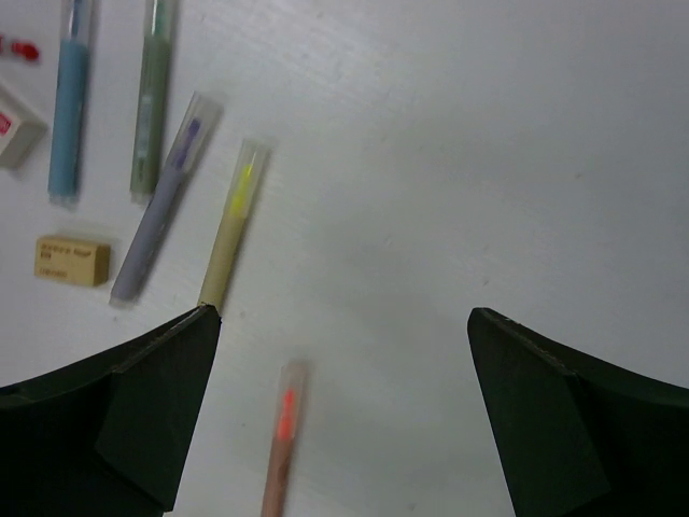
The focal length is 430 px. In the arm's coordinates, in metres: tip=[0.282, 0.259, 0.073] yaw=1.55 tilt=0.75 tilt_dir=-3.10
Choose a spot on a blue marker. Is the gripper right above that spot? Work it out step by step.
Blue marker: at (68, 78)
Where the gripper would land: (350, 283)
Gap right in the image ≈ -0.138 m
Gap up in the image ≈ 0.104 m
Image right, in the arm's axes = (cos(yaw), sin(yaw)) = (cos(1.55), sin(1.55)) = (0.021, 1.000)
Image up, in the arm's axes = (-sin(yaw), cos(yaw)) = (-1.000, 0.021)
Move = gap right × image right + gap up × image up = -0.138 × (0.021, 1.000) + 0.104 × (-1.000, 0.021) = (-0.107, -0.136) m
Target = tip + move = (0.282, 0.259) + (-0.107, -0.136) = (0.175, 0.123) m
Distance to move = √((-0.107)² + (-0.136)²) = 0.173 m
Lined up (within 0.02 m)? 0.173 ≥ 0.02, so no
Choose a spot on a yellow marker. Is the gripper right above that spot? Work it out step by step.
Yellow marker: at (252, 158)
Where the gripper would land: (350, 283)
Gap right in the image ≈ -0.048 m
Gap up in the image ≈ 0.063 m
Image right, in the arm's axes = (cos(yaw), sin(yaw)) = (cos(1.55), sin(1.55)) = (0.021, 1.000)
Image up, in the arm's axes = (-sin(yaw), cos(yaw)) = (-1.000, 0.021)
Move = gap right × image right + gap up × image up = -0.048 × (0.021, 1.000) + 0.063 × (-1.000, 0.021) = (-0.064, -0.047) m
Target = tip + move = (0.282, 0.259) + (-0.064, -0.047) = (0.218, 0.212) m
Distance to move = √((-0.064)² + (-0.047)²) = 0.079 m
Lined up (within 0.02 m)? 0.079 ≥ 0.02, so no
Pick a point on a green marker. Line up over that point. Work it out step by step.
Green marker: at (156, 49)
Where the gripper would land: (350, 283)
Gap right in the image ≈ -0.093 m
Gap up in the image ≈ 0.116 m
Image right, in the arm's axes = (cos(yaw), sin(yaw)) = (cos(1.55), sin(1.55)) = (0.021, 1.000)
Image up, in the arm's axes = (-sin(yaw), cos(yaw)) = (-1.000, 0.021)
Move = gap right × image right + gap up × image up = -0.093 × (0.021, 1.000) + 0.116 × (-1.000, 0.021) = (-0.118, -0.091) m
Target = tip + move = (0.282, 0.259) + (-0.118, -0.091) = (0.164, 0.168) m
Distance to move = √((-0.118)² + (-0.091)²) = 0.149 m
Lined up before moving (within 0.02 m)? 0.149 ≥ 0.02, so no
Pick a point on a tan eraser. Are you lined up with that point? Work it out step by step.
Tan eraser: at (70, 261)
Where the gripper would land: (350, 283)
Gap right in the image ≈ -0.142 m
Gap up in the image ≈ 0.013 m
Image right, in the arm's axes = (cos(yaw), sin(yaw)) = (cos(1.55), sin(1.55)) = (0.021, 1.000)
Image up, in the arm's axes = (-sin(yaw), cos(yaw)) = (-1.000, 0.021)
Move = gap right × image right + gap up × image up = -0.142 × (0.021, 1.000) + 0.013 × (-1.000, 0.021) = (-0.016, -0.142) m
Target = tip + move = (0.282, 0.259) + (-0.016, -0.142) = (0.266, 0.117) m
Distance to move = √((-0.016)² + (-0.142)²) = 0.143 m
Lined up (within 0.02 m)? 0.143 ≥ 0.02, so no
